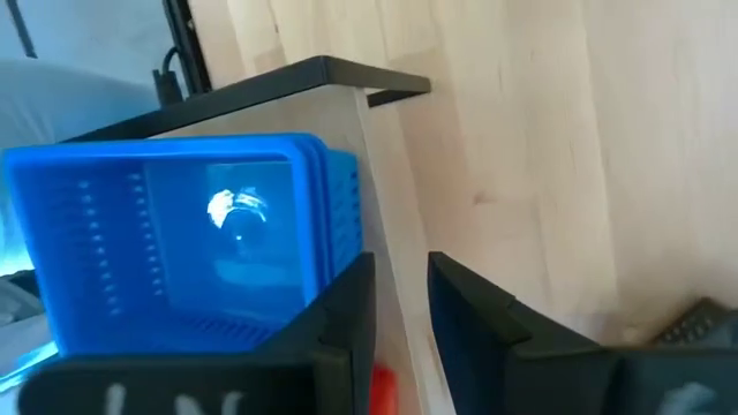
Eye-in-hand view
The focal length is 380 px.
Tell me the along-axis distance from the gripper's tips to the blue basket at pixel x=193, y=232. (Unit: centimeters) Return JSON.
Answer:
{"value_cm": 9.8}
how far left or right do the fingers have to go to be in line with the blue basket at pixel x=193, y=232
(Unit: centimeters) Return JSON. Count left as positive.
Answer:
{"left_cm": 11.0}
